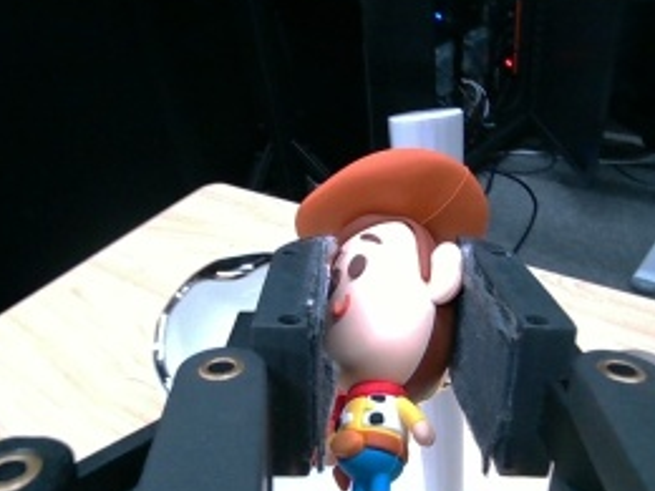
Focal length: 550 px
Tell me the distance from the viewpoint to the orange hat located at (399, 192). About 11.0cm
Between pixel (439, 421) and the orange hat located at (399, 192), what's the distance? About 14.2cm
From the camera, how far is pixel (563, 358)? About 7.3cm
